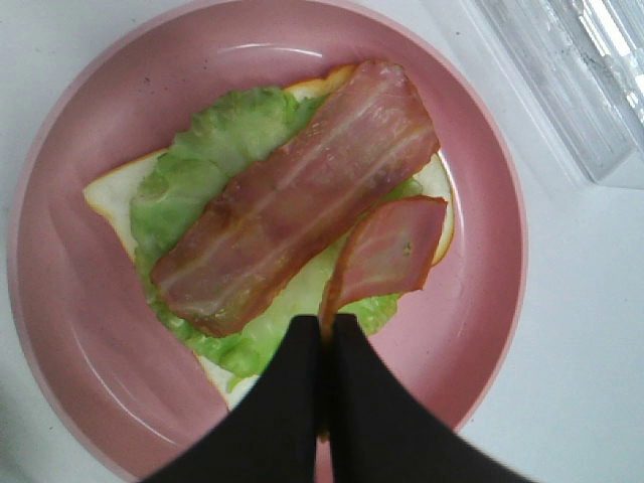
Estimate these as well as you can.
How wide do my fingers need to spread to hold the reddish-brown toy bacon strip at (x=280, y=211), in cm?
4.1 cm
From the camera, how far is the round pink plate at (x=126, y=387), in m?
0.200 m
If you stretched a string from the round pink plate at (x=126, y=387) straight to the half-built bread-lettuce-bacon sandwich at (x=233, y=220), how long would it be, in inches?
3.2 in
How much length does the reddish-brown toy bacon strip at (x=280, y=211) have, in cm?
13.2 cm
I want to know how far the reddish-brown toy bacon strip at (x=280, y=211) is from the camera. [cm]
19.1 cm
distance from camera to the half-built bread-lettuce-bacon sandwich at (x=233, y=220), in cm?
18.7 cm
